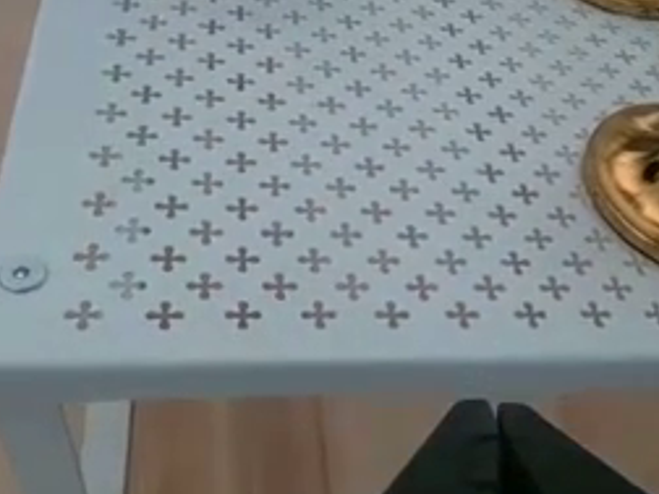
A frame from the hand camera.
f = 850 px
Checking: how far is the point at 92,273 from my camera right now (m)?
0.186 m
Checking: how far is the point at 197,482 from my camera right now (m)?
0.302 m
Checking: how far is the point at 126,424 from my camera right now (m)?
0.314 m
